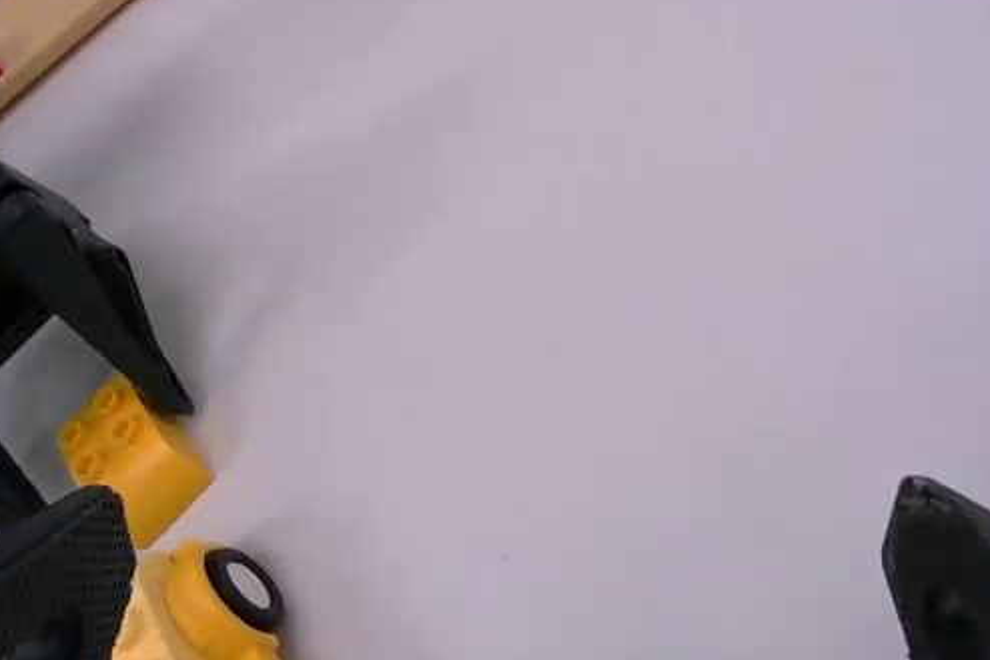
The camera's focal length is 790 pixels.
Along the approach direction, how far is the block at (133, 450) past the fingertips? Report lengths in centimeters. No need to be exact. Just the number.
13

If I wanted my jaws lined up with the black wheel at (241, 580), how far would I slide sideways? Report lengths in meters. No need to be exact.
left 0.07

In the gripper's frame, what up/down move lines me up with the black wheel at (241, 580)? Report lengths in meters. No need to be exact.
down 0.11

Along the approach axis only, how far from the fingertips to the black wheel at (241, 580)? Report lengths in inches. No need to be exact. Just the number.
3

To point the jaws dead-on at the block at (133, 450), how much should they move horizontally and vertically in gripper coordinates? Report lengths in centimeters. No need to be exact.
left 12, then down 10

